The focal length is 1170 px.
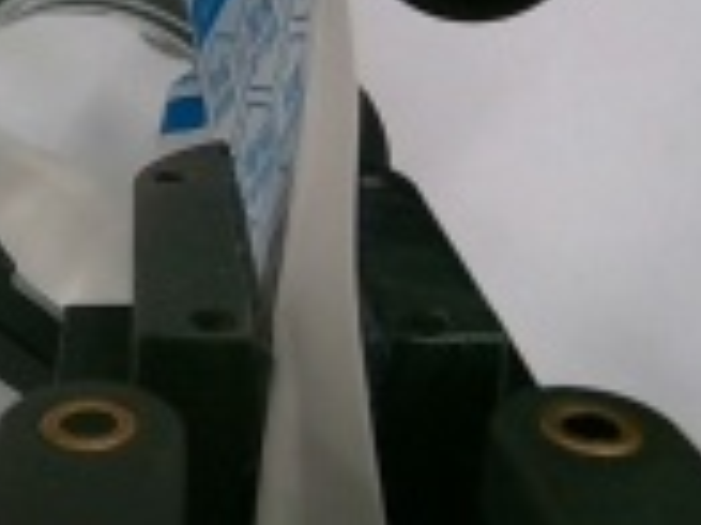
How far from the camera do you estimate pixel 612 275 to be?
34.1 centimetres

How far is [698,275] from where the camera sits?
1.192ft

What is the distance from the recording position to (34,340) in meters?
0.15

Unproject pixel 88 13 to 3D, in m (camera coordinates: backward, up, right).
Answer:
(-0.177, 0.039, -0.041)

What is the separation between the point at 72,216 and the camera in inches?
6.36

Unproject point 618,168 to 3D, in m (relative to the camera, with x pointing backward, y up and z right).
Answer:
(-0.359, 0.028, 0.076)

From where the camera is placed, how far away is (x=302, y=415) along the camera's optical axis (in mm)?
88

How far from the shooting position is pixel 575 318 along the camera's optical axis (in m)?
0.33

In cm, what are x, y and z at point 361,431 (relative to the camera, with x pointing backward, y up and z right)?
(-8.5, -1.2, 0.0)

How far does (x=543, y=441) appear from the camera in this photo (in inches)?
3.02

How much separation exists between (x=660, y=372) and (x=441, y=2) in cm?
17.8

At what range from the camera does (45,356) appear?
146mm

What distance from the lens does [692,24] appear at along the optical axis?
1.329ft
